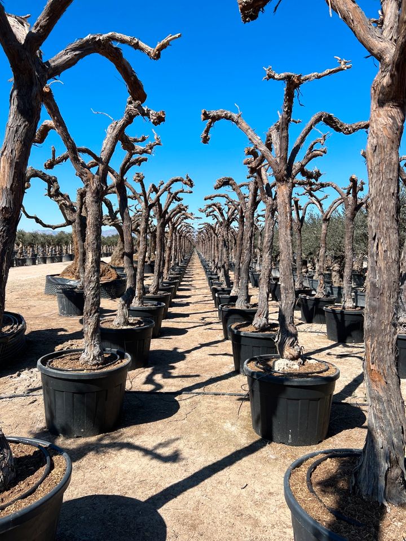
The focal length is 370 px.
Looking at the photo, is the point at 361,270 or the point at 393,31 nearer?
the point at 393,31

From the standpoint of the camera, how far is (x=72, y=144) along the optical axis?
5047mm

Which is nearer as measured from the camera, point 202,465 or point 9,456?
point 9,456

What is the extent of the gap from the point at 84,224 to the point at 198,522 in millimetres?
11156

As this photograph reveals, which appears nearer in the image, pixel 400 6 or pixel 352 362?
pixel 400 6

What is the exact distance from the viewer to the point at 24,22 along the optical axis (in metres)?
2.74

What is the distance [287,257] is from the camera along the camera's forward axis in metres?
5.31

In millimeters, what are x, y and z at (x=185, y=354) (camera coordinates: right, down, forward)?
(-381, 1806, 7891)

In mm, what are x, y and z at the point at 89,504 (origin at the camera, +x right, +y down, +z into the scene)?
(-952, 1958, 3086)

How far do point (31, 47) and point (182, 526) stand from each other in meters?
3.61

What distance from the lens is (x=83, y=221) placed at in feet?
41.3

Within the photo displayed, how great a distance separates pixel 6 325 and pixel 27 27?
6.08 m

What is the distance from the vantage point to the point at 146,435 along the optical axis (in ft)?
14.1

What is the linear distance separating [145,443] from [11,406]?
2230mm

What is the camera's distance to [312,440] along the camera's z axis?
163 inches

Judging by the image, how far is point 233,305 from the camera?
9.61 m

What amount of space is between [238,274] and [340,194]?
12.8 feet

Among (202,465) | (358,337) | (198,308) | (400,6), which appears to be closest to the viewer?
(400,6)

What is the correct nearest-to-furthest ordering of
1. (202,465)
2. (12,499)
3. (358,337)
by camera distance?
(12,499) < (202,465) < (358,337)

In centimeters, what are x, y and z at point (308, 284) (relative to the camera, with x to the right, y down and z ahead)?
(586, 77, 2052)

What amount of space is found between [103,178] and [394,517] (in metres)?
4.88

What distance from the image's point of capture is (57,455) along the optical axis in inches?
106

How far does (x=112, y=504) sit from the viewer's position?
308 centimetres
